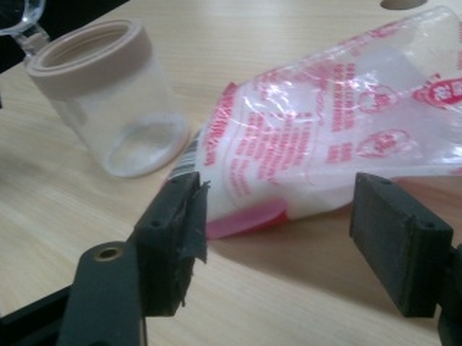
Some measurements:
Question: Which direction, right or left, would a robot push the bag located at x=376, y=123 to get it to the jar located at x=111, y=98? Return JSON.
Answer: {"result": "left"}

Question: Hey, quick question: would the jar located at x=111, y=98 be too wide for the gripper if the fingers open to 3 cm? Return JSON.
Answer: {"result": true}

